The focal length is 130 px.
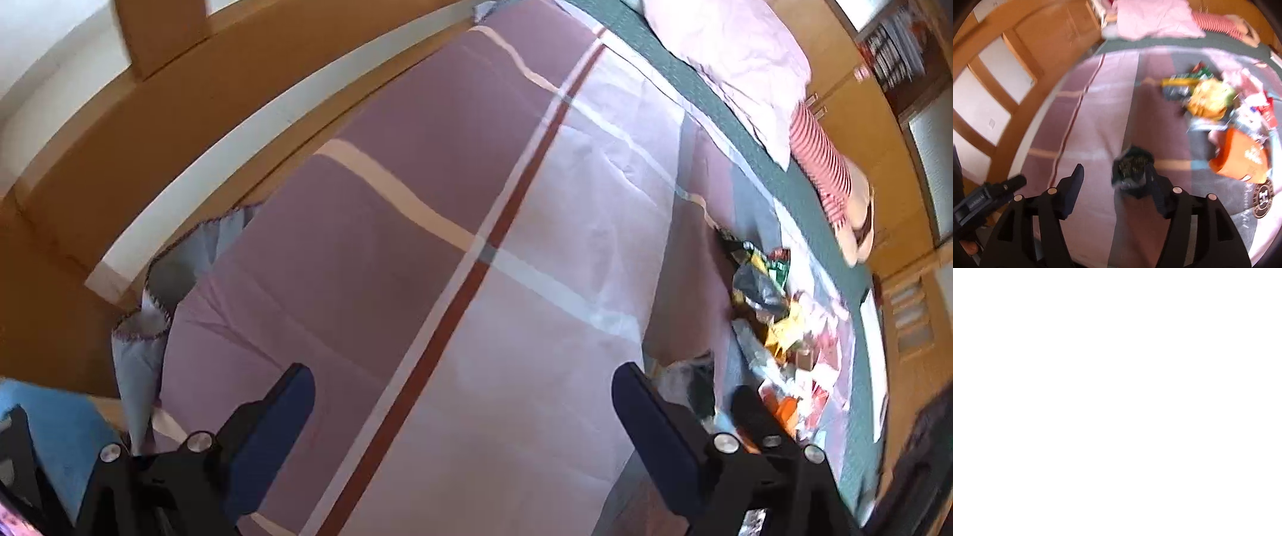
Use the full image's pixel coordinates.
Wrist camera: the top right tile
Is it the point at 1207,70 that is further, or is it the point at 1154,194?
the point at 1207,70

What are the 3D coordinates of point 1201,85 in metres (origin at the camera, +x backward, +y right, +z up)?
(-0.169, 0.147, 0.083)

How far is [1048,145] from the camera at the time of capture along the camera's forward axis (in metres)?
0.29

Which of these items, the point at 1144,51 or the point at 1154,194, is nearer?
the point at 1154,194

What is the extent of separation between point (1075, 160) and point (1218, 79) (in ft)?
1.36

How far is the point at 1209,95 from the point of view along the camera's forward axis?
0.16m

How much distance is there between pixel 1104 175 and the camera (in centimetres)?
20.7

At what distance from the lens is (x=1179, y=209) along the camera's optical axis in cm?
5.7

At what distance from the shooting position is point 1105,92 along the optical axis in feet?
1.08

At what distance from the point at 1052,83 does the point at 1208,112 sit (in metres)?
0.47

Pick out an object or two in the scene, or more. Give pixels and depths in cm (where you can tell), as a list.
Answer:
- striped purple bed cover (1097, 115): 28.9 cm
- orange bag (1240, 154)
- crumpled dark snack wrapper (1132, 171): 15.7 cm

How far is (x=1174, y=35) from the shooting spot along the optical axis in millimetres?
432

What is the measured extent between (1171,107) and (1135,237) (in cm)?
24.6

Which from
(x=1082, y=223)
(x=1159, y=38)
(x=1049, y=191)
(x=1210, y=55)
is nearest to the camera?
(x=1049, y=191)

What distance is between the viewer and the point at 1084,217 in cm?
17.4

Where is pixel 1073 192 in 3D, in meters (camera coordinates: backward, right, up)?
(-0.082, -0.031, -0.042)

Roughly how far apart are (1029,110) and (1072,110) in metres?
0.15

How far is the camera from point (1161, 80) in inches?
11.44
